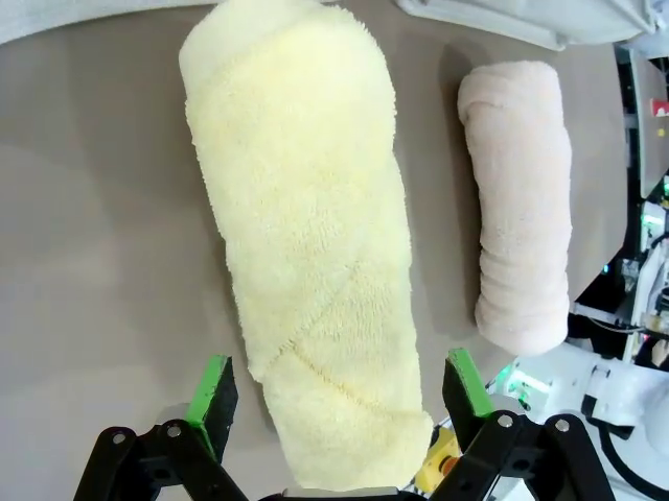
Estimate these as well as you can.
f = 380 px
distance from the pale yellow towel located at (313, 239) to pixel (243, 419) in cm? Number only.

12.4

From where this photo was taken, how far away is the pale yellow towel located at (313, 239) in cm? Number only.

12.7

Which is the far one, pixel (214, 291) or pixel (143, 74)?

pixel (214, 291)

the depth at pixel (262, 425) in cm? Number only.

20.1

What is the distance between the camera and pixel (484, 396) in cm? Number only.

10.7

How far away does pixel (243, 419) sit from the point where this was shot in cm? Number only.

19.3

